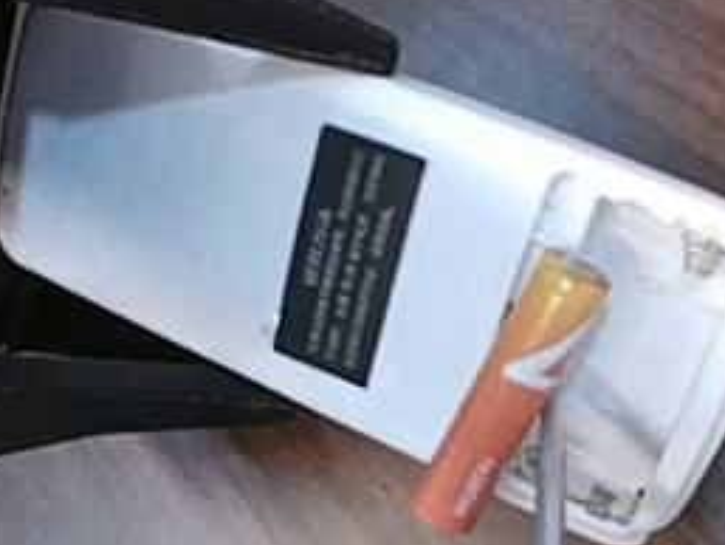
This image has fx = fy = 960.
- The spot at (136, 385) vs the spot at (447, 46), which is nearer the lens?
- The spot at (136, 385), it seems.
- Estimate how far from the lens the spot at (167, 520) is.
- It's about 19.2 cm away.
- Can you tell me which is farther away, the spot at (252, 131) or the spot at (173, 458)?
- The spot at (173, 458) is further away.
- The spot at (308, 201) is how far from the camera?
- Estimated at 14.1 cm.
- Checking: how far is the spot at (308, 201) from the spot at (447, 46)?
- About 7.0 cm.
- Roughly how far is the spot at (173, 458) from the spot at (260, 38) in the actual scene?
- I get 9.9 cm.
